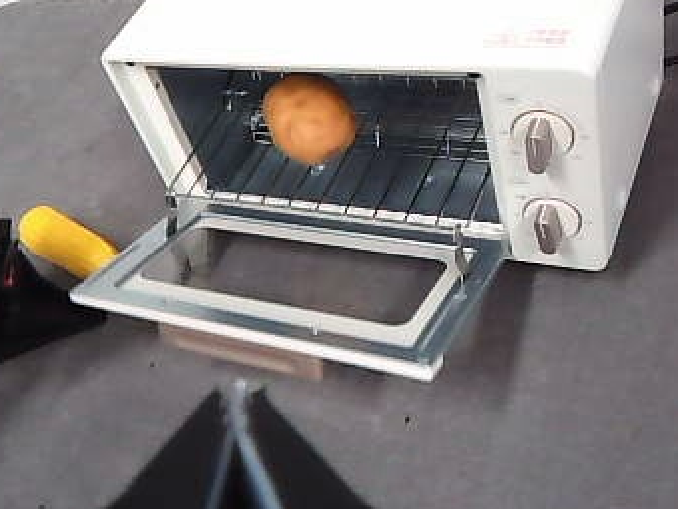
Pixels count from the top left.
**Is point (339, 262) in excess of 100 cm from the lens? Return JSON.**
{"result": false}

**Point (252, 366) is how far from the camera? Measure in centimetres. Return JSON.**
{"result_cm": 69.4}

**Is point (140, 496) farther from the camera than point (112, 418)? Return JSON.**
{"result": false}

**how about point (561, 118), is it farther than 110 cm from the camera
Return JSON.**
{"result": false}

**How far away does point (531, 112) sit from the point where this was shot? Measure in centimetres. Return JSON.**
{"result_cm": 55.5}

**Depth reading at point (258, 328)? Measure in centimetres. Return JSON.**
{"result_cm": 62.5}

